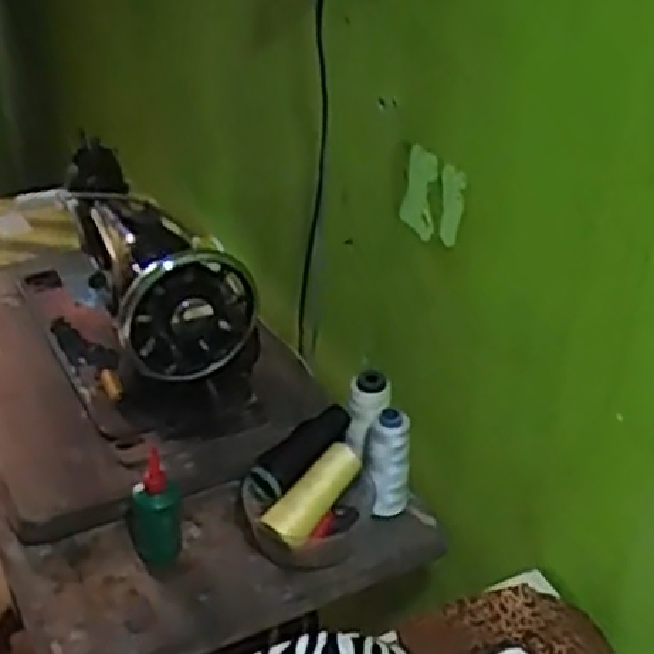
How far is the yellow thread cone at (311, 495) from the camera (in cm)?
90.7
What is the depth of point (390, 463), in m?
0.91
